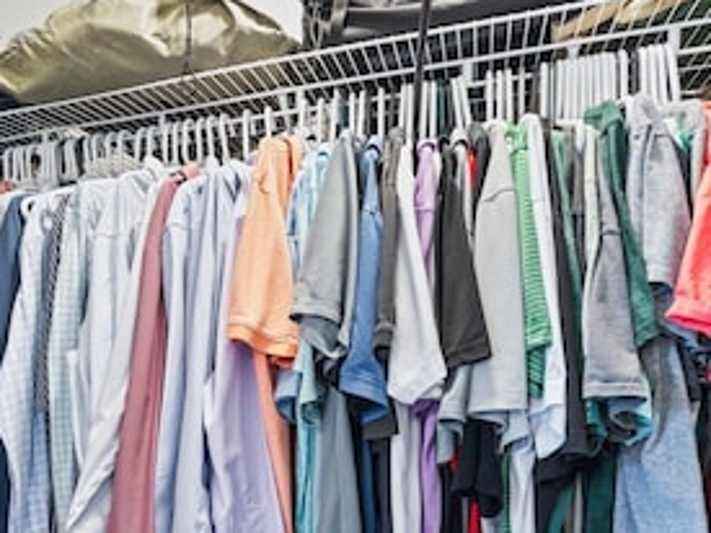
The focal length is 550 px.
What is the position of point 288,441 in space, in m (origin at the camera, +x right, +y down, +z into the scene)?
(-0.10, 0.27, 0.79)

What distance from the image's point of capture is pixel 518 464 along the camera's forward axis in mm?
717

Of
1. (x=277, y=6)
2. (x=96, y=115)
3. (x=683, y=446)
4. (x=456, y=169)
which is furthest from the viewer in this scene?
(x=277, y=6)

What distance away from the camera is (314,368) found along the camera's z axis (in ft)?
2.43

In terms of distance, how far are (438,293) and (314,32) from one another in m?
0.60

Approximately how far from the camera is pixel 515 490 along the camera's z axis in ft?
2.36

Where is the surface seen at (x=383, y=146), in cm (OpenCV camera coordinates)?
(4, -16, 88)

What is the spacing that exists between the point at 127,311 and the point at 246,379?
0.21 metres

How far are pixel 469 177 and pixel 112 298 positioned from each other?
1.86 ft

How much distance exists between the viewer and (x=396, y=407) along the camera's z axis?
757 millimetres

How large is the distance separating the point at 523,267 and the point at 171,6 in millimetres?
882

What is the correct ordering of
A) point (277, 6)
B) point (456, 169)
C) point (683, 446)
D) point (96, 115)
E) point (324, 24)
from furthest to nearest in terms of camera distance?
point (277, 6) → point (96, 115) → point (324, 24) → point (456, 169) → point (683, 446)

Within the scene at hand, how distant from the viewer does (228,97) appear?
1231 mm

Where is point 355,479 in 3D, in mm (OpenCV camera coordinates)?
(-1, 307, 737)

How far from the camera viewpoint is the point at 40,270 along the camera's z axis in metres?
0.88

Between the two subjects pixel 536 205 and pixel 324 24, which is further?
pixel 324 24

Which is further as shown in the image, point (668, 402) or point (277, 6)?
point (277, 6)

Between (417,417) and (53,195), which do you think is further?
(53,195)

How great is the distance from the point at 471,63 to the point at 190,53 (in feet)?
1.74

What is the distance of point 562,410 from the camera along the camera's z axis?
0.67 metres

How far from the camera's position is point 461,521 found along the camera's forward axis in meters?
0.75

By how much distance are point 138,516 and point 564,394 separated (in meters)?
0.60

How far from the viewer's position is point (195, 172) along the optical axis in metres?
0.94
